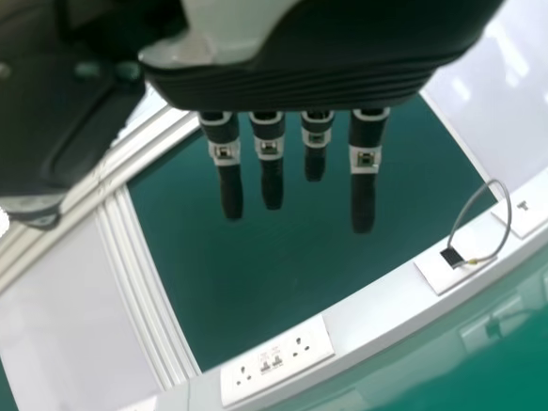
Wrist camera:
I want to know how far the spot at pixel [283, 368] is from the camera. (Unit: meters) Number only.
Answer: 0.521
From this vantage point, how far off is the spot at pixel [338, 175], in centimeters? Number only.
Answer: 65.9
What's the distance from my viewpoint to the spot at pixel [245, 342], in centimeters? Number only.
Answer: 64.9
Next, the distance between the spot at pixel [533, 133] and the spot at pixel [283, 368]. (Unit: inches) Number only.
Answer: 23.4
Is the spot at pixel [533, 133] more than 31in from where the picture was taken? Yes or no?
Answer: No
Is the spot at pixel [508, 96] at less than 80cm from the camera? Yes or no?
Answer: Yes
